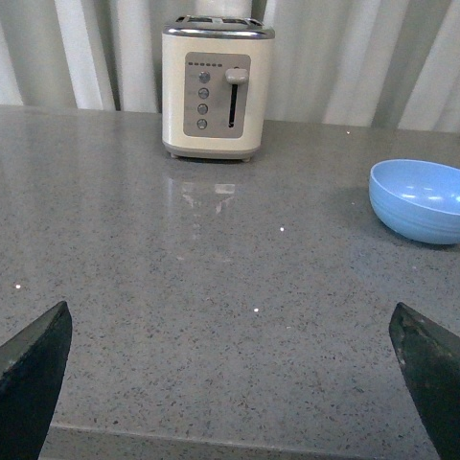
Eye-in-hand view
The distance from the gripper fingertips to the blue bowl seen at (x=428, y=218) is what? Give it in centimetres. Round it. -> 34 centimetres.
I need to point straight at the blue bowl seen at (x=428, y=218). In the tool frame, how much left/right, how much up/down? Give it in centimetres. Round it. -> 22 centimetres to the right; 10 centimetres down.
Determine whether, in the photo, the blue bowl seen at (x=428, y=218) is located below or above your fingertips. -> Above.
